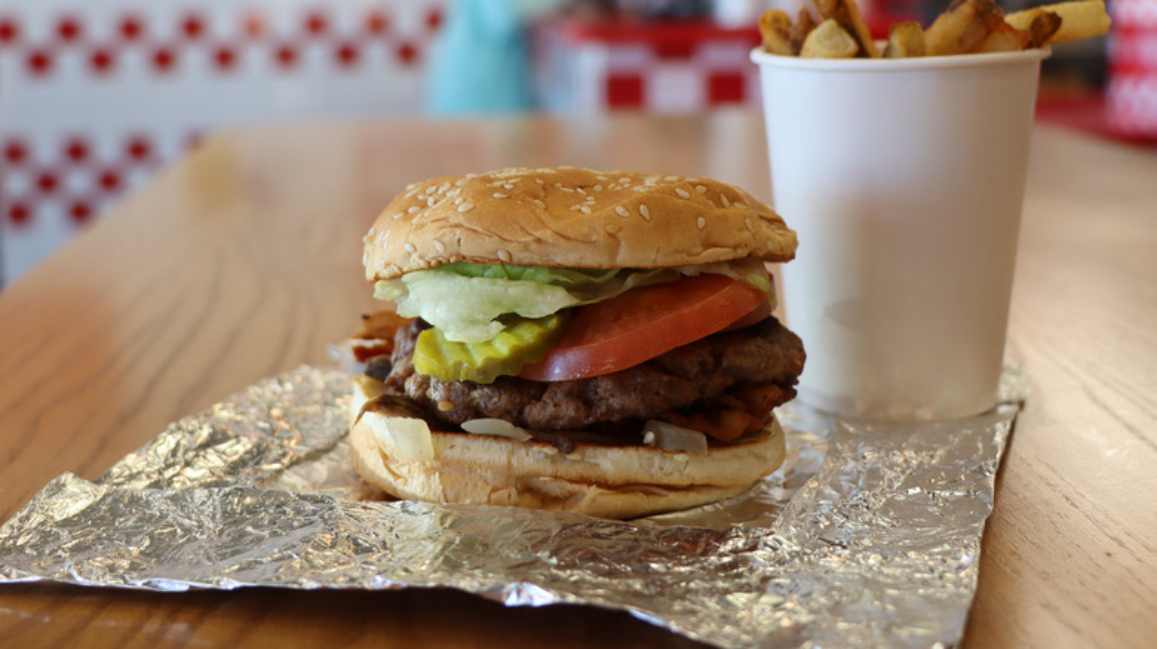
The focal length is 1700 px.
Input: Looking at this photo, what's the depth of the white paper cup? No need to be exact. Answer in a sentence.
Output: The z-distance from the camera to the white paper cup is 472 mm.
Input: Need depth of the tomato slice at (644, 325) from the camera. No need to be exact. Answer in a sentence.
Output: The tomato slice at (644, 325) lies at roughly 432 mm from the camera.
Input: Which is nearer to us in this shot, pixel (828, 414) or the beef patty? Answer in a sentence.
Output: Between pixel (828, 414) and the beef patty, the one more in the foreground is the beef patty.
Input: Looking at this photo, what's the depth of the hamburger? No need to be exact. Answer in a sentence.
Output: The camera depth at the hamburger is 438 mm.
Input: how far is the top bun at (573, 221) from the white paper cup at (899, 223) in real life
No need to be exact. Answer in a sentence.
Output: The actual distance between the white paper cup at (899, 223) and the top bun at (573, 221) is close to 102 mm.
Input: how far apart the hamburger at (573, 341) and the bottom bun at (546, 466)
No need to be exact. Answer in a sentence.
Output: distance from the hamburger at (573, 341) to the bottom bun at (546, 466) is roughly 33 mm
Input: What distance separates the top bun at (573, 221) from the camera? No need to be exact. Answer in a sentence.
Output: Seen from the camera, the top bun at (573, 221) lies at a depth of 425 mm.
